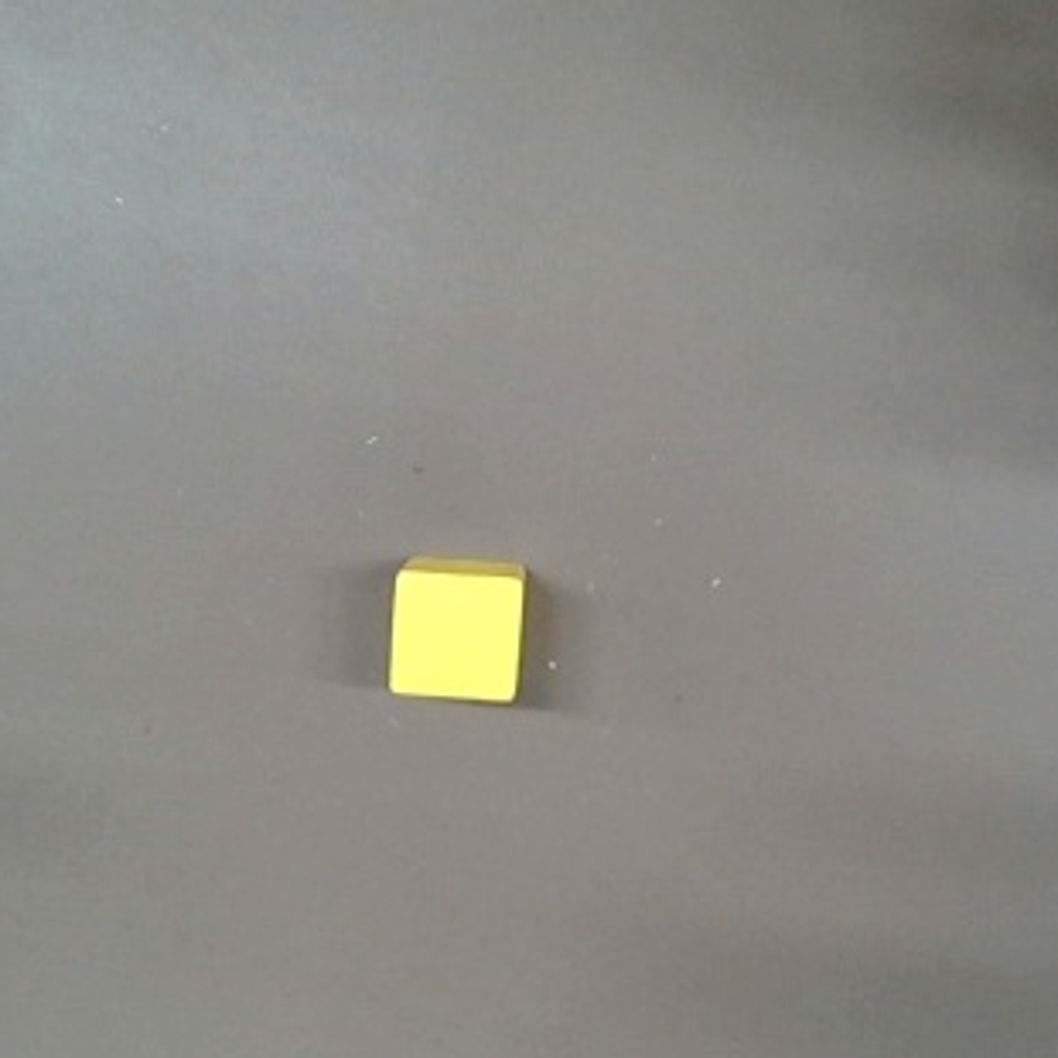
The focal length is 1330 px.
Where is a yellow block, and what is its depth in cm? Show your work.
Position in the image: (459, 609)
Edge pixels: (452, 696), (462, 560)
Apparent size = sqrt((462 - 452)**2 + (696 - 560)**2) = 136 px
Physical size ~ 5.4 cm
Depth = focal length * physical size / apparent size = 1330 * 5.4 / 136 = 52.8 cm
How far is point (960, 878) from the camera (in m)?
0.575
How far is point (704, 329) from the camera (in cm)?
53.6
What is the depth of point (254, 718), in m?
0.576
